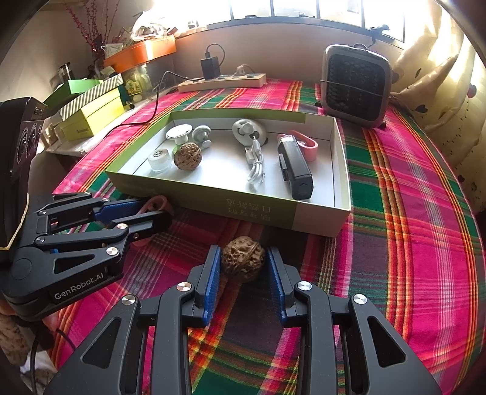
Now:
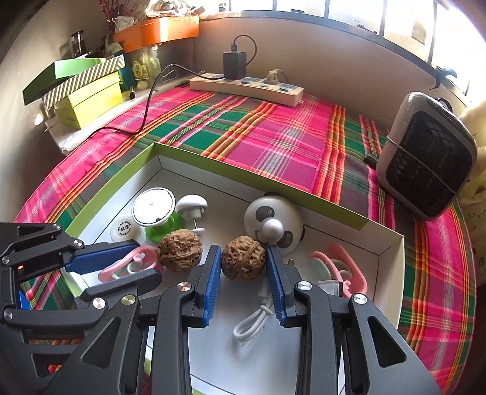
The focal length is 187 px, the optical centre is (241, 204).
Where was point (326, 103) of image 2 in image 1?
[286, 81]
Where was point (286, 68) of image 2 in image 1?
[250, 62]
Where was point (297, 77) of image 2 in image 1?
[259, 67]
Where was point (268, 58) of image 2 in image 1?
[235, 57]
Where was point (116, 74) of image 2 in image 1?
[117, 90]
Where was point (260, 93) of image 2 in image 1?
[233, 83]
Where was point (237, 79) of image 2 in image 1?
[214, 78]
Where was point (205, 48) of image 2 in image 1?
[184, 60]
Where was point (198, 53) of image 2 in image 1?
[178, 66]
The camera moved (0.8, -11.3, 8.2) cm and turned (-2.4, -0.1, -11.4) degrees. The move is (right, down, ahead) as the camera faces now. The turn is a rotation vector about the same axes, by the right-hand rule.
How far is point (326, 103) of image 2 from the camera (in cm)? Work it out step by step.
Same point in image 1: (286, 81)
Lens distortion: too large to triangulate
Depth ~ 34.8 cm
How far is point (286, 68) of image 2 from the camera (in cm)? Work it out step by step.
Same point in image 1: (250, 62)
Lens distortion: too large to triangulate
Depth ~ 38.5 cm
